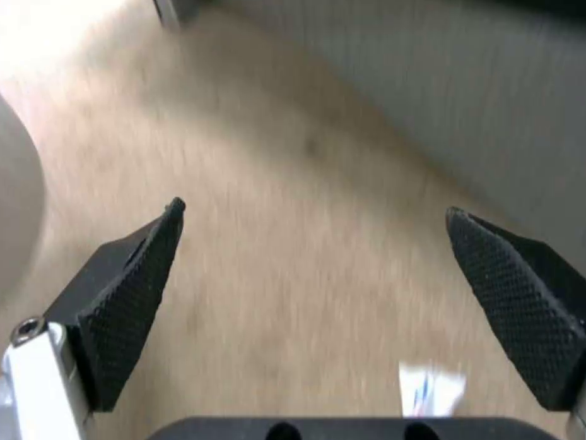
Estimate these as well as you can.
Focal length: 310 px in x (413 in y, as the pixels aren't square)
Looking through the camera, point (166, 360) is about 0.356 metres away.
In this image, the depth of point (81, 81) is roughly 0.659 metres.
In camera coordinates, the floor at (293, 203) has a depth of 0.439 metres.
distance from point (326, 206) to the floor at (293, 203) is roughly 0.048 metres
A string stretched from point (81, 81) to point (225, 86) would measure 0.335 metres.
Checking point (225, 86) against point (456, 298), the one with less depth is point (456, 298).
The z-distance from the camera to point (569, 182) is 0.309 metres.
